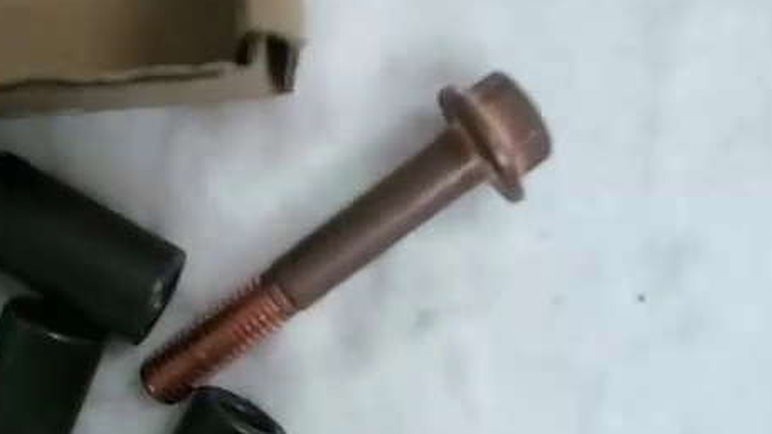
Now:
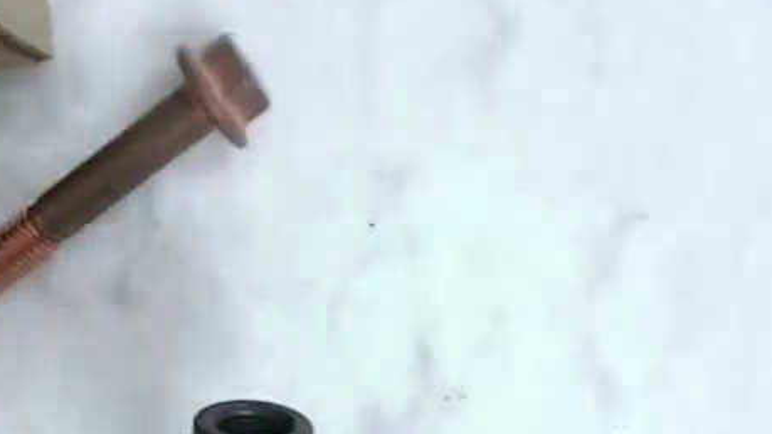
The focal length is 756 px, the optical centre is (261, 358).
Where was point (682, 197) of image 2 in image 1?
out of view
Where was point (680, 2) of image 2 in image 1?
out of view
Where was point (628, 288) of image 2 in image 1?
out of view
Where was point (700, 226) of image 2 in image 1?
out of view
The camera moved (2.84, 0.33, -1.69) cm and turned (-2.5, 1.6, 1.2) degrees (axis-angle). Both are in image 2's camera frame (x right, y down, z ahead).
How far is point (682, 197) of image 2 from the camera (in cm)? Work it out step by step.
In image 1: out of view, so can't triangulate
Depth ~ 13.9 cm
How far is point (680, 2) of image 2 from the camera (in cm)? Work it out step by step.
In image 1: out of view, so can't triangulate
Depth ~ 13.0 cm
